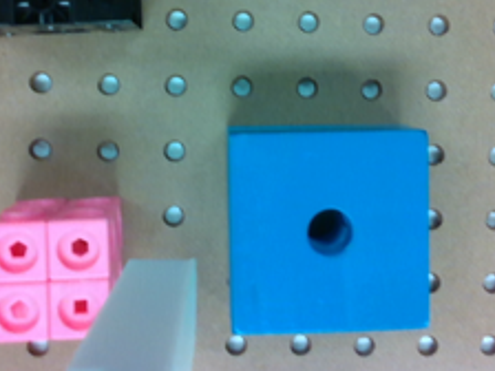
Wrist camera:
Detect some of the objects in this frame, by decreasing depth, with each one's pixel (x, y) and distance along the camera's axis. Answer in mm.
- blue cube block: [330, 224]; 255 mm
- pink plastic cube block: [74, 308]; 225 mm
- pink plastic cube block: [85, 237]; 221 mm

